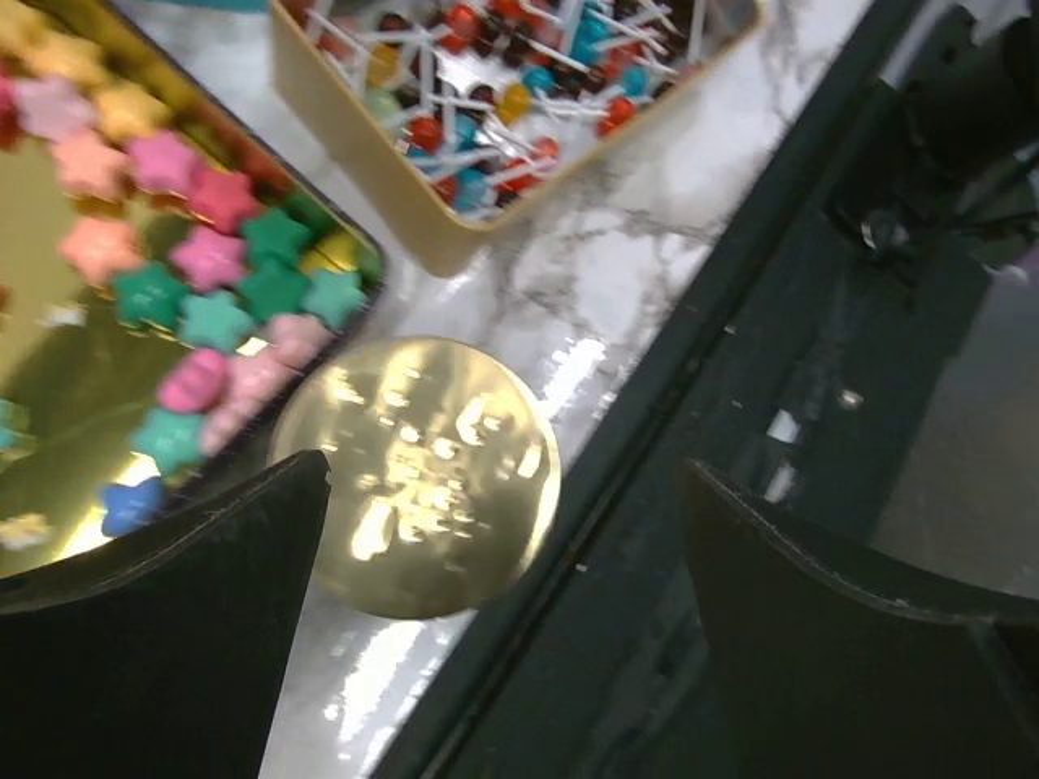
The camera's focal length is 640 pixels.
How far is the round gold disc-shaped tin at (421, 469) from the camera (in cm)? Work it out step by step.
Physical size ≈ 8.0 cm
Edges: (371, 344), (475, 605)
Size in pixels = √((475 - 371)² + (605 - 344)²) = 281 px
Depth = focal length · physical size / size in pixels = 640 · 8.0 / 281 = 18.2 cm
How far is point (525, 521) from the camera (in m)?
0.188
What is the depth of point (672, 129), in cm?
32.0
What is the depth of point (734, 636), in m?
0.111
